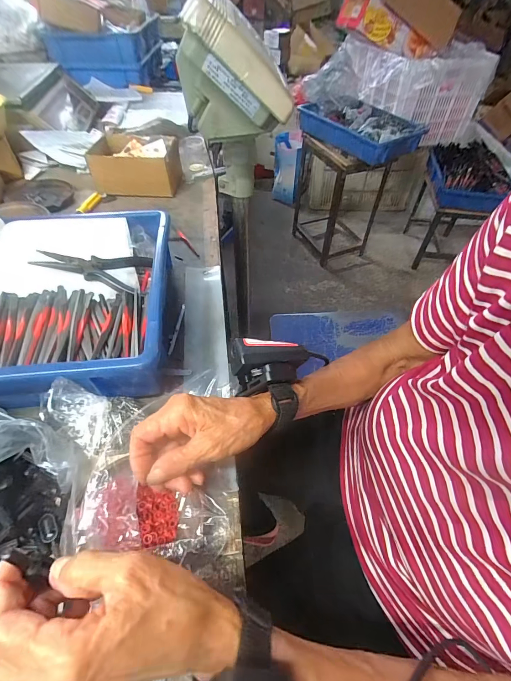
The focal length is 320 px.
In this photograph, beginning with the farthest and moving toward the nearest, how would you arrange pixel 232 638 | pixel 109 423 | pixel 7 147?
1. pixel 7 147
2. pixel 109 423
3. pixel 232 638

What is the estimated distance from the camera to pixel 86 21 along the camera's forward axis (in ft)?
3.182

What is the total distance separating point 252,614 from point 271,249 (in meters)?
1.564

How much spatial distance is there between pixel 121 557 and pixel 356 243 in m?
1.617

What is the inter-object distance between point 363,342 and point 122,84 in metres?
1.140

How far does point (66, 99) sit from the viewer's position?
2.995ft

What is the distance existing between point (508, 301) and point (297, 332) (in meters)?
0.895

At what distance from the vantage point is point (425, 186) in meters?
1.527

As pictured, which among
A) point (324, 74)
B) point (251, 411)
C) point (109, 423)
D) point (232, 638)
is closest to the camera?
point (232, 638)

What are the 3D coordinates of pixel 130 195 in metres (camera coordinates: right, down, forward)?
(-0.237, -0.275, 0.640)

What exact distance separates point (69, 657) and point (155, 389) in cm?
23.1

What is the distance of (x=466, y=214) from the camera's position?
132.2 centimetres

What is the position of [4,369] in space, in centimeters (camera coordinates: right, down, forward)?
(-22.0, 2.7, 28.8)

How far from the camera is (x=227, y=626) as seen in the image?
16.6 centimetres

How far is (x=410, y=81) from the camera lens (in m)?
1.293

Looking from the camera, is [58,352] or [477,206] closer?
[58,352]

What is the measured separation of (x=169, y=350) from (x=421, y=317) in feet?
0.935

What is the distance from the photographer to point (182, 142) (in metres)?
0.730

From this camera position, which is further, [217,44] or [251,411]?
[217,44]

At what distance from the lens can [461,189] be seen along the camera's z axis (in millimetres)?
1245

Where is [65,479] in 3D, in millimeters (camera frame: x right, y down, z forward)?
(-162, 120, 273)

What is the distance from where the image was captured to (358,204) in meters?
1.832

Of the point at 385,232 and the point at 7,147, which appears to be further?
the point at 385,232
